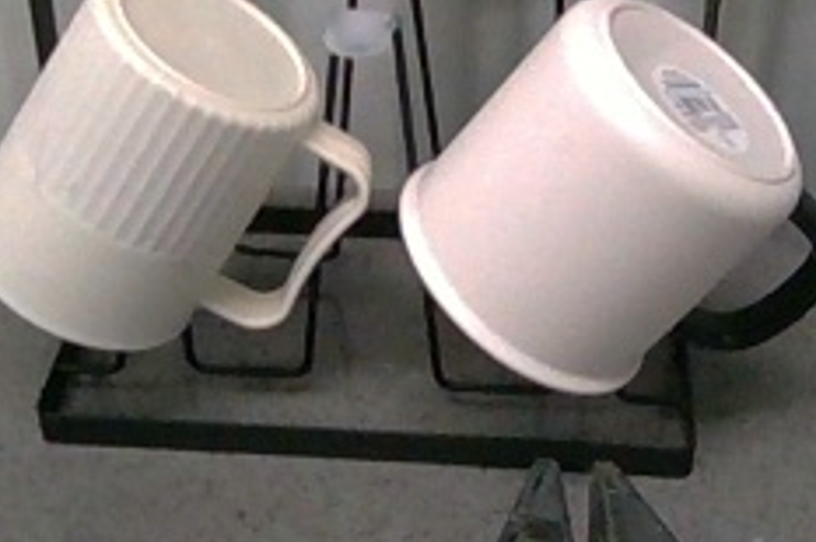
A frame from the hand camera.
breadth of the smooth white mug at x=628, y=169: 12 centimeters
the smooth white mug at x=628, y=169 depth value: 38 centimeters
